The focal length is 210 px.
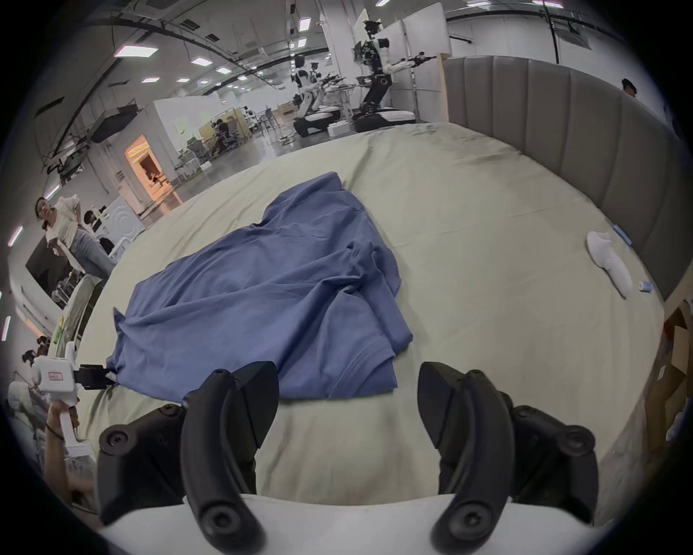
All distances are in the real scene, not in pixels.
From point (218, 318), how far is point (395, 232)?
0.915 ft

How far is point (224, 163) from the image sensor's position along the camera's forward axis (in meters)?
3.784

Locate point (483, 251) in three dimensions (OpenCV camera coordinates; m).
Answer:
(0.183, -0.035, 0.235)

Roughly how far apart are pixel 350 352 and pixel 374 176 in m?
0.391

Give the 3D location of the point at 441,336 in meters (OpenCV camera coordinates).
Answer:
(0.093, 0.058, 0.183)

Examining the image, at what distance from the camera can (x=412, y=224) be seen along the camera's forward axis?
0.295 metres

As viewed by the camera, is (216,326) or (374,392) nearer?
(374,392)

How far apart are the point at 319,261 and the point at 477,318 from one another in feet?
0.635

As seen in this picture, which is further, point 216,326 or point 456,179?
point 456,179

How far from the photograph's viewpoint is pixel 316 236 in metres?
0.303

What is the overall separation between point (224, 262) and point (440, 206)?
395mm

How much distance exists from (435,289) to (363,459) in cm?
18.5

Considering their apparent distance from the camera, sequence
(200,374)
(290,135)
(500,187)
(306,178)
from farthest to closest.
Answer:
(290,135) → (306,178) → (500,187) → (200,374)

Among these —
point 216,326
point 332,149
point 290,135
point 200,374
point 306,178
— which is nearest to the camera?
point 200,374

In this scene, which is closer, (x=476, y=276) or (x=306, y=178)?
(x=476, y=276)

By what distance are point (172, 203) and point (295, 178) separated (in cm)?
473.8

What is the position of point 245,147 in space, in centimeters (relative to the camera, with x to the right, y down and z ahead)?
(-275.9, -357.6, 444.8)

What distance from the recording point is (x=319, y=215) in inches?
13.13

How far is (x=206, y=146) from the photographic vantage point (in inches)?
179.03

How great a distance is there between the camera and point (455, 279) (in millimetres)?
219

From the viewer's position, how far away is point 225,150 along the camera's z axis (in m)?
4.998

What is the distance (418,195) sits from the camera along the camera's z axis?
0.343m

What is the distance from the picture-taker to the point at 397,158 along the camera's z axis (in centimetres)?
47.5
